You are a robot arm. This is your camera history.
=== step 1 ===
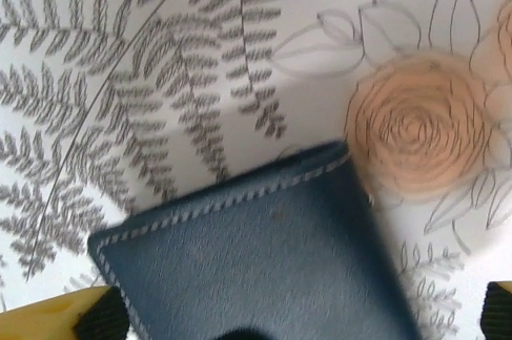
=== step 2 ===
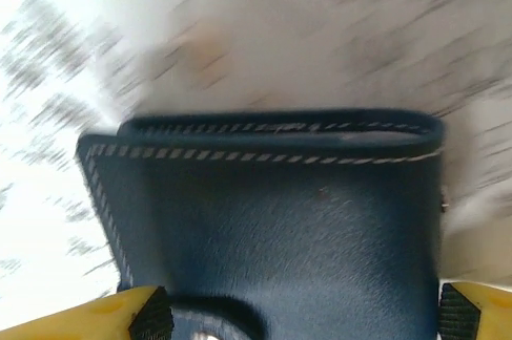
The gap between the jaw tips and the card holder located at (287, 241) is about 1.7 cm.
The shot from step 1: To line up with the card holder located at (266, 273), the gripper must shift left.
